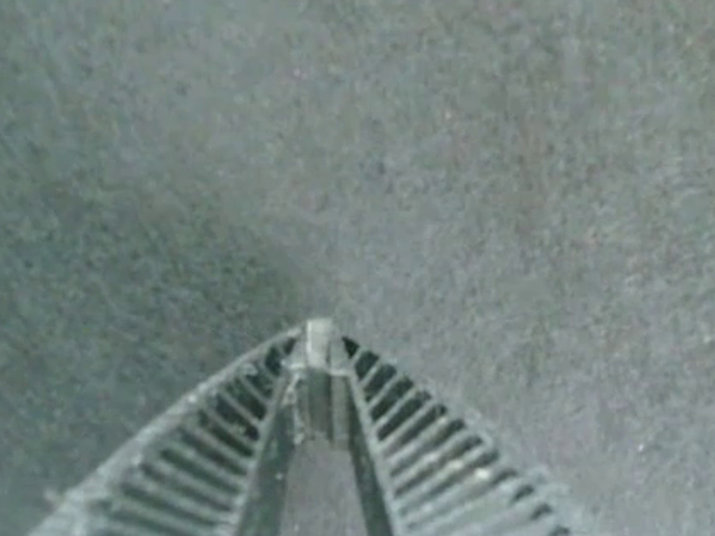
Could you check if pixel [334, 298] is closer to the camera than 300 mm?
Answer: yes
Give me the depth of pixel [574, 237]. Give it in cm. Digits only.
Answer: 13.2
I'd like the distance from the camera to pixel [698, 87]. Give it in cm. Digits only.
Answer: 13.2
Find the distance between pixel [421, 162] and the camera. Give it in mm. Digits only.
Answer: 134
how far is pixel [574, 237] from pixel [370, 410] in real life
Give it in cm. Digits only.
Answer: 5.0
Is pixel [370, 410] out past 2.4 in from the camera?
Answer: yes
